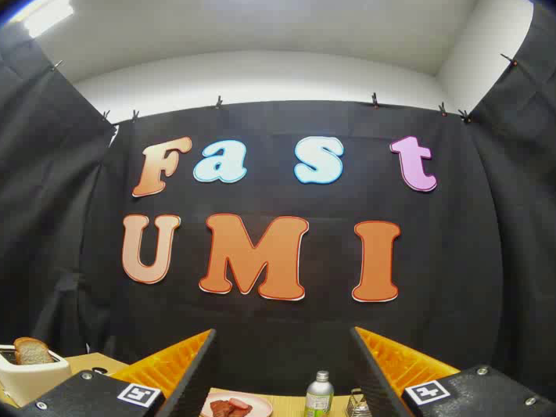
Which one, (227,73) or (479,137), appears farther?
(227,73)

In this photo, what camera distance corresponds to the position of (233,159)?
1.08 m

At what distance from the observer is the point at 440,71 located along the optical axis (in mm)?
2255

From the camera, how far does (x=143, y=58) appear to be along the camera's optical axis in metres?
2.56

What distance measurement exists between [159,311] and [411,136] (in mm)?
1402

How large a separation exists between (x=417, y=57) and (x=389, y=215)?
2.84 metres

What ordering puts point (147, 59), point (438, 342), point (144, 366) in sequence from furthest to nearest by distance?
point (147, 59)
point (438, 342)
point (144, 366)

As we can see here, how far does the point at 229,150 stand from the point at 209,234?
0.44m

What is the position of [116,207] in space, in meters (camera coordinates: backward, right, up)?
(-1.111, -0.808, 0.020)

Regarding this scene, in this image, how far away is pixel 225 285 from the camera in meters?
0.84

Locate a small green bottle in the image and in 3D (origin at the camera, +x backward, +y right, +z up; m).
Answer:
(317,399), at (-0.396, 0.082, -0.463)

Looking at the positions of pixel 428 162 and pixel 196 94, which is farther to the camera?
pixel 196 94

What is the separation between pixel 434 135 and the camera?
1041 mm

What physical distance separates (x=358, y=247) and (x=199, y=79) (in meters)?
2.66

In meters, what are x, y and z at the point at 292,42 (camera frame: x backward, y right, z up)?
(-2.404, 0.149, 2.240)

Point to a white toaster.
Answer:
(21, 377)

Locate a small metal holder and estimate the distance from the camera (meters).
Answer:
[360,408], 0.389 meters

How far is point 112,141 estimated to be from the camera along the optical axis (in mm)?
1379

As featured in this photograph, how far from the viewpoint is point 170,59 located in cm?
273.0

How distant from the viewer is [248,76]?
2378 millimetres
